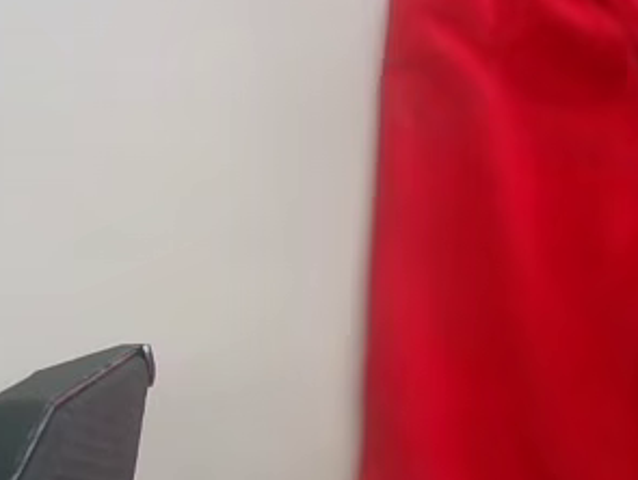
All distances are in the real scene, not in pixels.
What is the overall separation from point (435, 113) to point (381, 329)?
0.255 ft

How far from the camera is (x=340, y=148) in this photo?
0.24 m

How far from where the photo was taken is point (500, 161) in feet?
0.70

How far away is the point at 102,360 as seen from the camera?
0.09 meters

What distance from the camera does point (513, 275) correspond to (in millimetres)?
200

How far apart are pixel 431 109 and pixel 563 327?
8.2cm

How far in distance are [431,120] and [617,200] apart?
5.8 cm

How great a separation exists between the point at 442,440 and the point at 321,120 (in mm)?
116

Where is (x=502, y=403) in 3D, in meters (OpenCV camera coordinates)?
(0.038, 0.034, 0.176)

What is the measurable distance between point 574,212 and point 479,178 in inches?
1.04

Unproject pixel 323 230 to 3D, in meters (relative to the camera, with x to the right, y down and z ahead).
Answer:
(0.001, -0.002, 0.213)

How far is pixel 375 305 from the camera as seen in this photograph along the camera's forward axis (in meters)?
0.19

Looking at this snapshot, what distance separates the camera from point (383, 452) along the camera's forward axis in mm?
160

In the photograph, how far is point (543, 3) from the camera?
255 millimetres

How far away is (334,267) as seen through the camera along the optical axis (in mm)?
202

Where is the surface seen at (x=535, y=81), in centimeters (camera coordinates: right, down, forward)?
(6.0, -4.4, 23.6)

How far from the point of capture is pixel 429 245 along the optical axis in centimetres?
21.0
